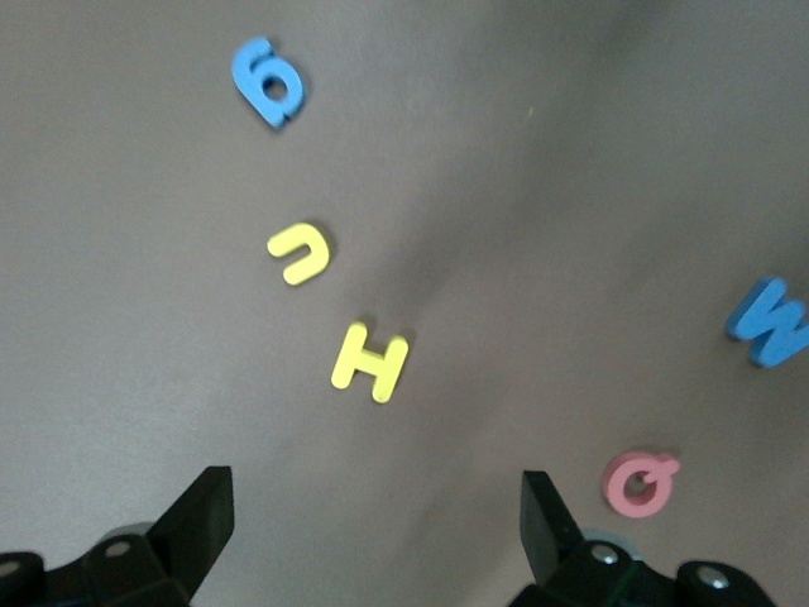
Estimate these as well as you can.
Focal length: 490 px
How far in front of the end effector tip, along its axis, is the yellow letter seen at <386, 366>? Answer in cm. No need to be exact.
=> Roughly 7 cm
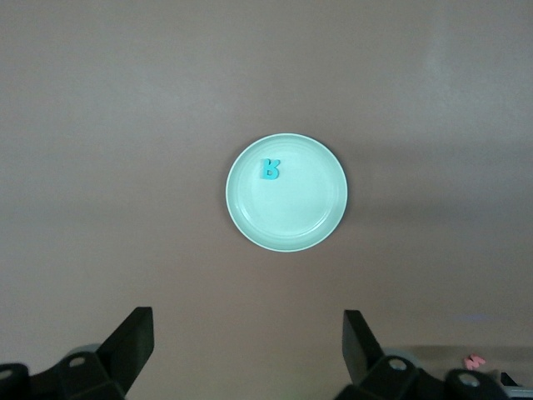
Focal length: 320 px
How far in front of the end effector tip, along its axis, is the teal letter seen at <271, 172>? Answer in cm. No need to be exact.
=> Roughly 39 cm
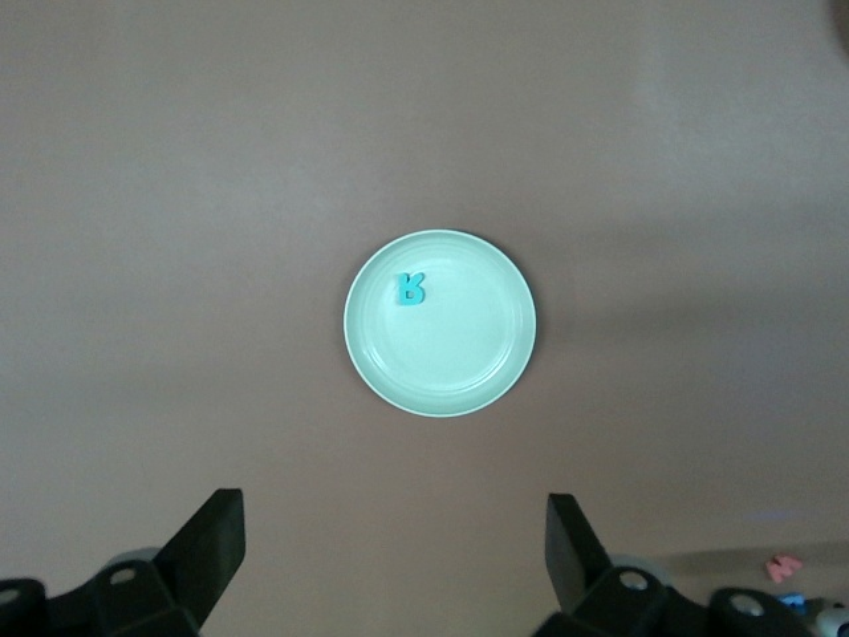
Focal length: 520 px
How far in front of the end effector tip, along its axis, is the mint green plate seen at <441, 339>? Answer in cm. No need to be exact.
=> Roughly 40 cm
